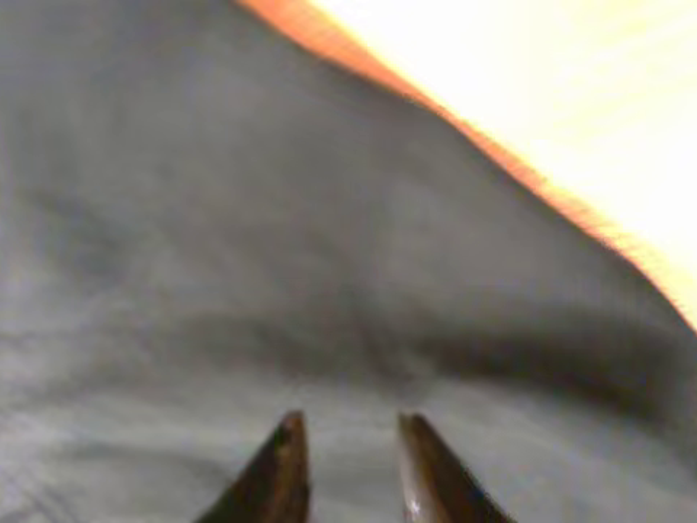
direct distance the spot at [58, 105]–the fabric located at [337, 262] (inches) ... 5.9
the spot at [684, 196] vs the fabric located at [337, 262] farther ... fabric located at [337, 262]
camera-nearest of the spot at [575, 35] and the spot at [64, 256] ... spot at [575, 35]
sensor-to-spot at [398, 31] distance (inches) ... 5.5
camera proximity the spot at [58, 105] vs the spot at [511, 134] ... spot at [511, 134]
